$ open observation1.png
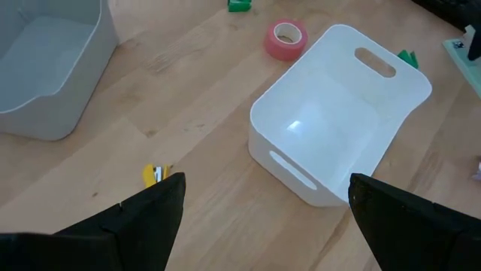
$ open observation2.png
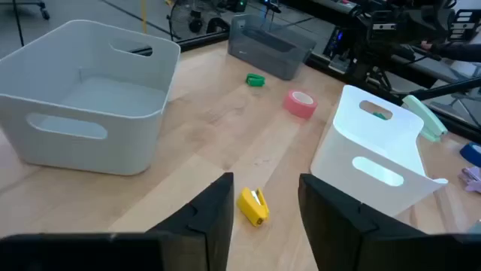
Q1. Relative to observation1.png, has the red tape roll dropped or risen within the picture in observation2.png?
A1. dropped

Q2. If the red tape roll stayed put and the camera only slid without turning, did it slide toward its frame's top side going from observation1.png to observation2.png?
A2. yes

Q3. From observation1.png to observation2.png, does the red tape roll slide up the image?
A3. no

